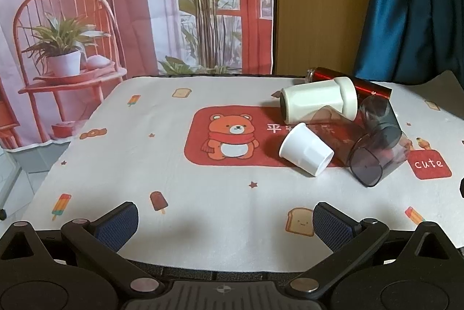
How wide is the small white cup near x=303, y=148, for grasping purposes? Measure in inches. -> 2.1in
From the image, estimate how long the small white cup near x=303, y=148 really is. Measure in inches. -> 2.9in
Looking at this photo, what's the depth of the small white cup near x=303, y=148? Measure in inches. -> 15.0in
